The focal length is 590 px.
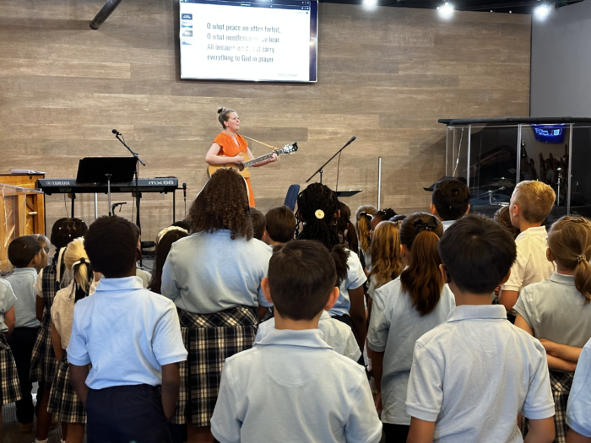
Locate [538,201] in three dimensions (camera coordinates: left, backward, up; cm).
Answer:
(-107, -257, 9)

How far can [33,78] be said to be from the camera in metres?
7.49

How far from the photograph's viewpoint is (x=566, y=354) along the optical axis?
1882mm

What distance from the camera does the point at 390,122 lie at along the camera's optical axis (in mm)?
8820

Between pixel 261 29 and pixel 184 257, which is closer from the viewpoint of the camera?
pixel 184 257

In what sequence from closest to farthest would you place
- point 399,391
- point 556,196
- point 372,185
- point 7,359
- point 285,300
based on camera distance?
point 285,300, point 399,391, point 7,359, point 556,196, point 372,185

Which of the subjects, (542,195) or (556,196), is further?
(556,196)

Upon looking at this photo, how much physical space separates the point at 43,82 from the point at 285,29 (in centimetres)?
330

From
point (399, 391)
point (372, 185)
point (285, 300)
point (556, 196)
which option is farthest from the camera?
point (372, 185)

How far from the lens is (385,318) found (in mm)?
2047

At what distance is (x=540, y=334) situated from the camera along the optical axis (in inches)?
76.7

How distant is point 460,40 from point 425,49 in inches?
23.6

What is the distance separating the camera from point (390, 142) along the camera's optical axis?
886 centimetres

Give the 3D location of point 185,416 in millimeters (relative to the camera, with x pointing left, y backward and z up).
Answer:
(399, -2121, -707)

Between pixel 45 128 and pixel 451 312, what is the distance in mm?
7313

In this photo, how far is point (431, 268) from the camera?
1.98 m

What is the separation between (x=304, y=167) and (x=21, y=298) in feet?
19.7

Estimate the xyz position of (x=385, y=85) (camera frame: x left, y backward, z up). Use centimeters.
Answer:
(-134, -874, 203)

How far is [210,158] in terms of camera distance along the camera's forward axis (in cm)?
612

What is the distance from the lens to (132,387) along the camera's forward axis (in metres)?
1.76

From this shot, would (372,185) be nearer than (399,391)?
No

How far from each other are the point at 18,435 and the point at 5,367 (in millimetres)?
573

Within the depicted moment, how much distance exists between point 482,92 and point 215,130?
4208mm
